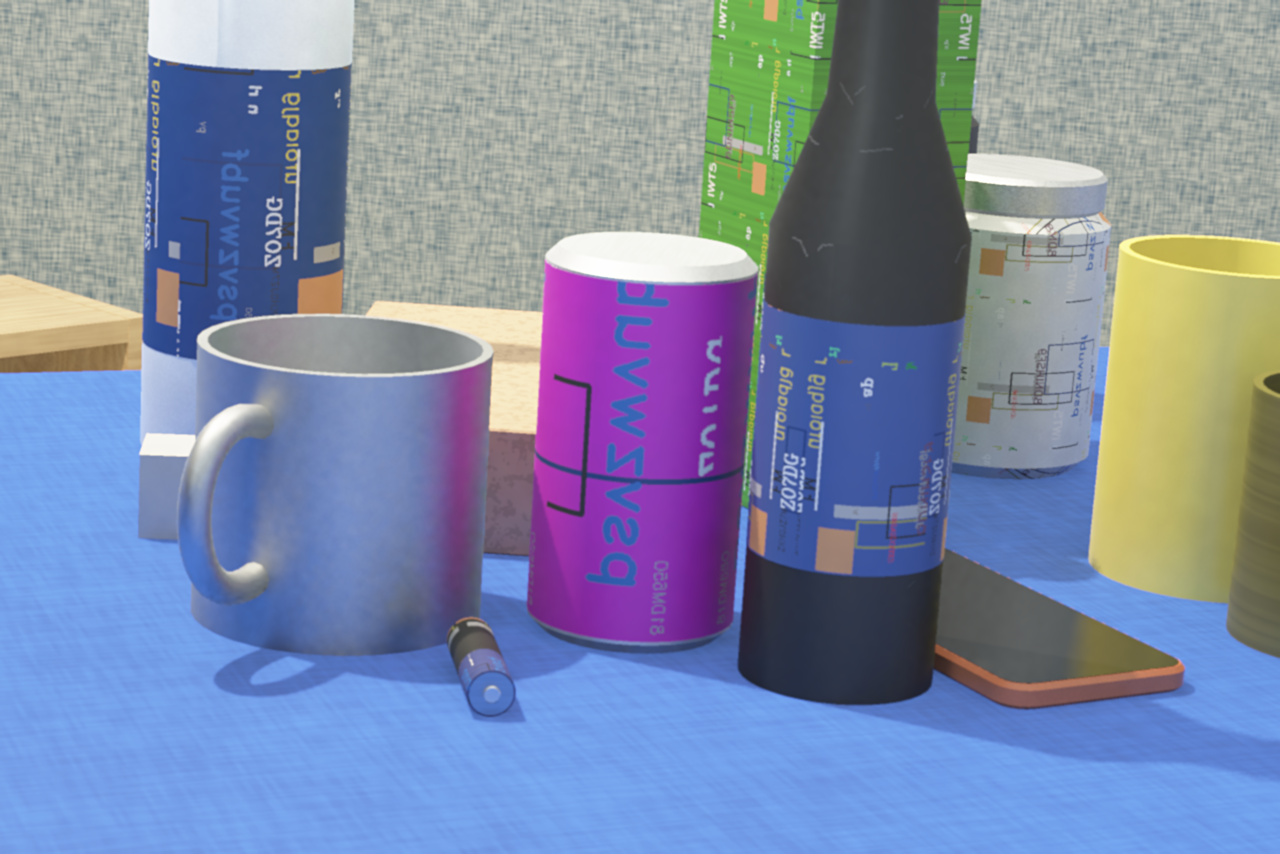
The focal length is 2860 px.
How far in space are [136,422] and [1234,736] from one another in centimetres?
48.5

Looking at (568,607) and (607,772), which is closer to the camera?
(607,772)

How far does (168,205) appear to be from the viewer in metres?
1.06

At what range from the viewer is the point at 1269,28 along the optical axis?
3.90 meters

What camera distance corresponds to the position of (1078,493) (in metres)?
1.12

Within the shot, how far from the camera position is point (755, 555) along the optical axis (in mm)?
858

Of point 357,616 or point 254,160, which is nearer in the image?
point 357,616

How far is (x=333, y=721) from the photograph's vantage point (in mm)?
808

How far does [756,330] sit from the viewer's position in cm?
104.9

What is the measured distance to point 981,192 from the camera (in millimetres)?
1107

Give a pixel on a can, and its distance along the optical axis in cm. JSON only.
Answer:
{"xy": [640, 440], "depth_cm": 86.6}

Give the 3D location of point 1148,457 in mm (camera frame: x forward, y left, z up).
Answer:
(981, -174, -10)

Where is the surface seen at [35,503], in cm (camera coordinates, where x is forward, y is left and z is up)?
(101.1, 21.4, -2.7)

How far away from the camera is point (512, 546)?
0.98 metres

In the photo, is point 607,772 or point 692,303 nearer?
point 607,772

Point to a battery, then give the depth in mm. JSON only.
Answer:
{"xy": [481, 667], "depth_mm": 820}

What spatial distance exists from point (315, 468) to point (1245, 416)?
322mm

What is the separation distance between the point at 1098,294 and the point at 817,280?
0.33 metres

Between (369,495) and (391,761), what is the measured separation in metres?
0.10
